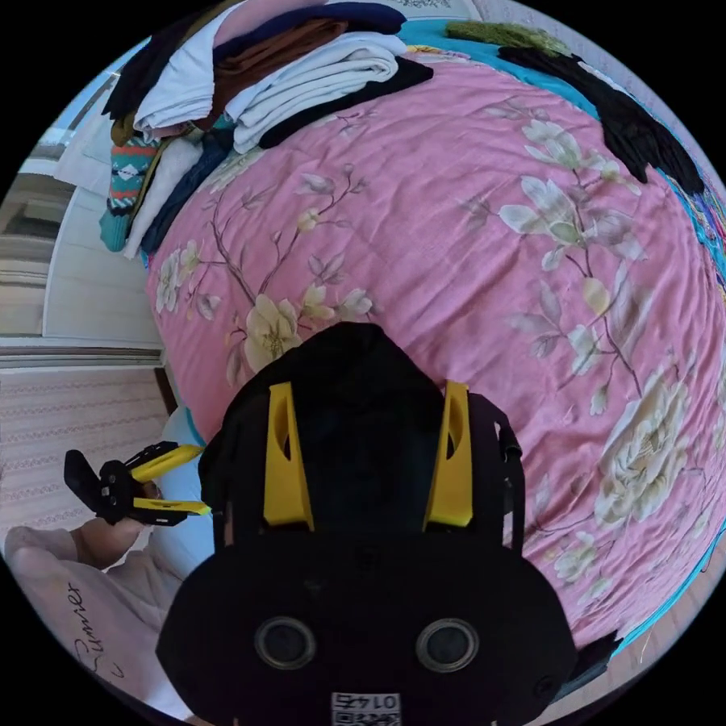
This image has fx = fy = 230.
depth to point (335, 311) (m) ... 0.21
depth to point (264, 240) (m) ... 0.24
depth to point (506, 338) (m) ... 0.17
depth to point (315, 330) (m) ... 0.21
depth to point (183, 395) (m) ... 0.31
